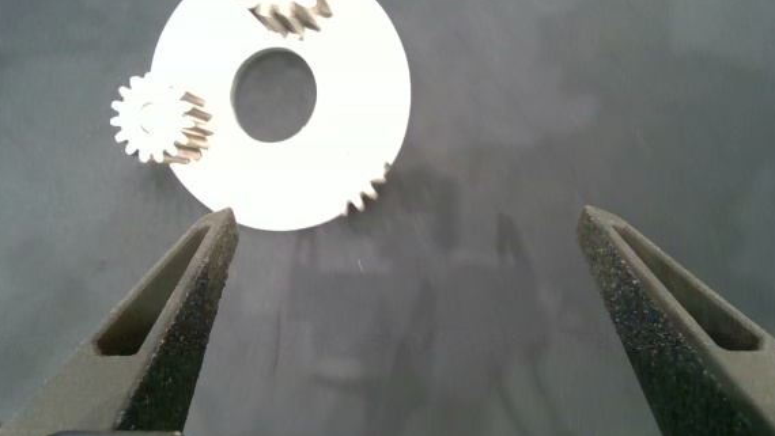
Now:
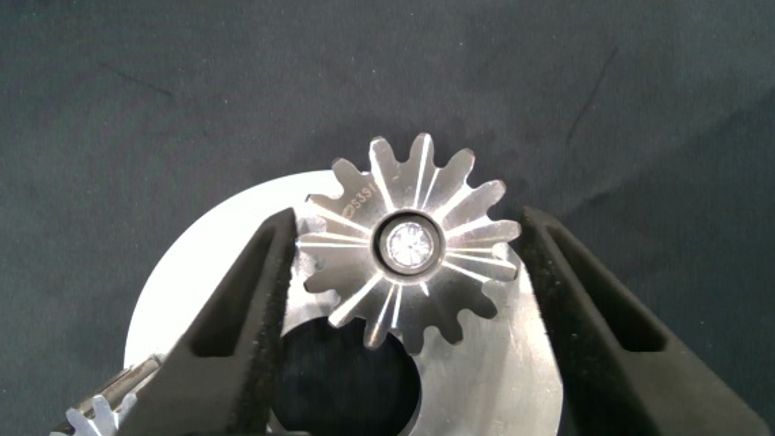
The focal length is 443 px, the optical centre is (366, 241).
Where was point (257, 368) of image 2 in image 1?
on the gripper
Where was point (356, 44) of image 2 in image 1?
out of view
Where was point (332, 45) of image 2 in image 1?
out of view
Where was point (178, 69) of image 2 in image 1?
out of view
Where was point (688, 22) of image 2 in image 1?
out of view
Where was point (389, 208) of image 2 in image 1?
out of view
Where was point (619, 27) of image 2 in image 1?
out of view
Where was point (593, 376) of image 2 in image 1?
on the gripper
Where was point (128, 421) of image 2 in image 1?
on the gripper
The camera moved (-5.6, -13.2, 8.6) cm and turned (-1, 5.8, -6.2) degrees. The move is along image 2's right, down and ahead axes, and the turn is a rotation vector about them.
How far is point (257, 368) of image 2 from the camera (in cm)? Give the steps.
Match in image 1: it moves with the camera, so can't triangulate
Estimated depth ~ 7.9 cm
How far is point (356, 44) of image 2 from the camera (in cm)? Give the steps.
Match in image 1: out of view, so can't triangulate
Estimated depth ~ 13.2 cm
